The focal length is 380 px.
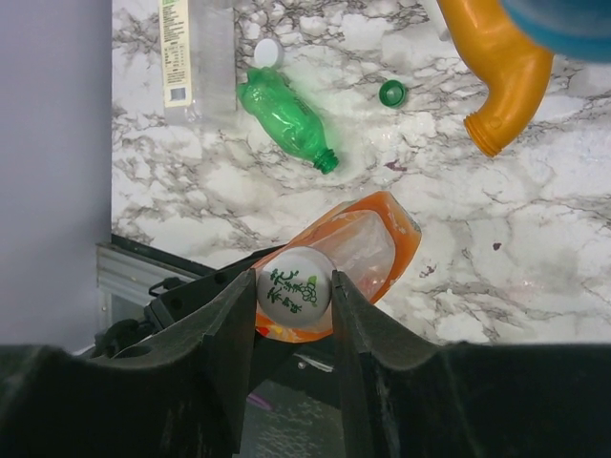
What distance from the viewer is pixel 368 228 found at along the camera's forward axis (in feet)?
0.642

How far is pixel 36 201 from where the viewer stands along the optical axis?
0.621m

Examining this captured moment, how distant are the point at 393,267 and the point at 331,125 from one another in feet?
1.077

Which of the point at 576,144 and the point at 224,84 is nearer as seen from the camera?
the point at 576,144

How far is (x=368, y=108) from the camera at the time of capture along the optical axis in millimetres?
459

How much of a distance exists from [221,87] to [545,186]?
0.417 metres

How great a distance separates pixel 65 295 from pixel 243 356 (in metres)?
0.735

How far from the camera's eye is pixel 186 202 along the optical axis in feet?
2.041

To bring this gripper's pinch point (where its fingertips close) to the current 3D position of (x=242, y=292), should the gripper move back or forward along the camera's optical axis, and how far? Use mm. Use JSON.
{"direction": "back", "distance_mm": 30}

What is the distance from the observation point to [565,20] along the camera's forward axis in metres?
0.120

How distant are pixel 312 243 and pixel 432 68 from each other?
32.3 centimetres

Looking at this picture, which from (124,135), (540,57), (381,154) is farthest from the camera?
(124,135)

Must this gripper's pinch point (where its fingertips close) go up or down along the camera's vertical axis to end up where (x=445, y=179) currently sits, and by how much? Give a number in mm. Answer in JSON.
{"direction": "up", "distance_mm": 80}

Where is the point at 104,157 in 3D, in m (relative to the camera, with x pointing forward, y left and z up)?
(0.709, 0.390, 0.141)

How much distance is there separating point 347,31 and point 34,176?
0.544 metres

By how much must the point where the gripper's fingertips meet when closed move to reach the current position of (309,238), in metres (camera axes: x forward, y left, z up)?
(0.053, -0.007, 0.016)

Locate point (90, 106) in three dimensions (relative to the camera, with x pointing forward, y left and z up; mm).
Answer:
(665, 392, 225)

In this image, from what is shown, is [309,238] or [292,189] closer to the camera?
[309,238]

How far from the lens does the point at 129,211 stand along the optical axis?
2.266ft

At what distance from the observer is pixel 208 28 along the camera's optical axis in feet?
1.587

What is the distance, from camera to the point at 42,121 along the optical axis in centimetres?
60.3

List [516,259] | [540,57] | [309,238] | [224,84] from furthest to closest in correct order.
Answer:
[224,84], [516,259], [309,238], [540,57]

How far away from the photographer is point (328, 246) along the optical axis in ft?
0.626

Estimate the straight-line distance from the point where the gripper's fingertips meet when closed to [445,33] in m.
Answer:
0.234

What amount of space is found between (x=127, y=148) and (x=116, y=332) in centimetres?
43.1

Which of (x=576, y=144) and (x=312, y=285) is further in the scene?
(x=576, y=144)

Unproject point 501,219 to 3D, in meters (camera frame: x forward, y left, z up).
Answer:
(0.413, -0.214, 0.013)
